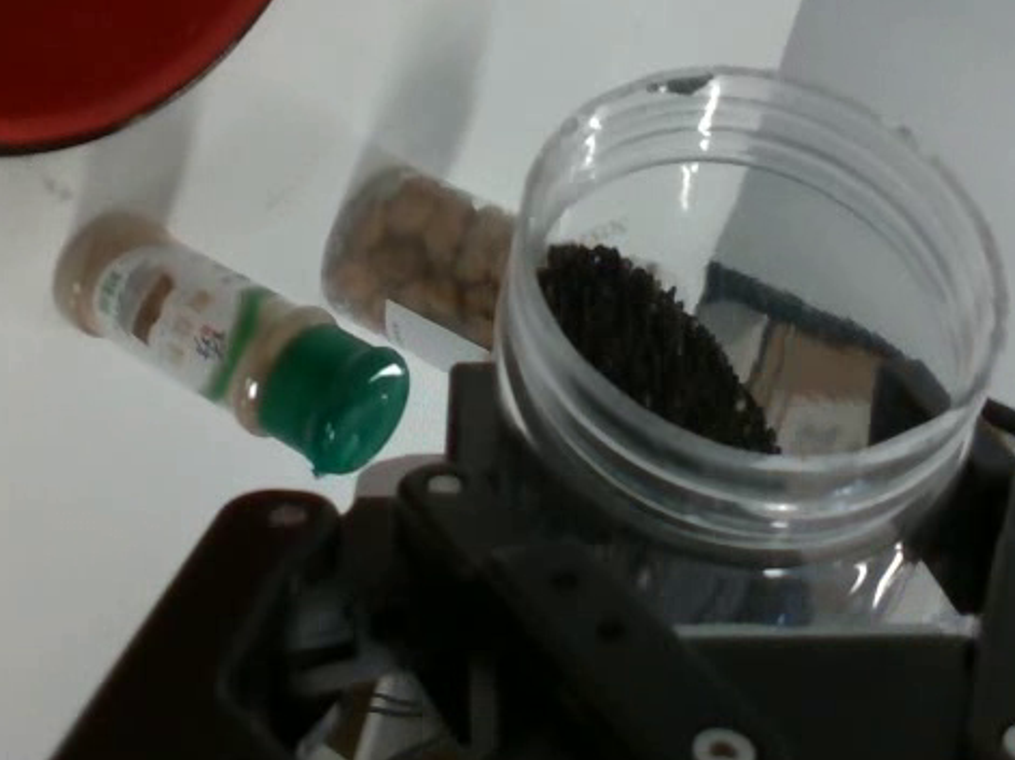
Q1. If you cropped inward from the right edge of this photo, which would be cut off first, the brown-filled jar at (x=427, y=257) or the green-capped jar at (x=246, y=354)?
A1. the brown-filled jar

Q2. Say the green-capped jar at (x=246, y=354) is blown rightward. Does it drift toward the middle or the edge of the image?
A2. the middle

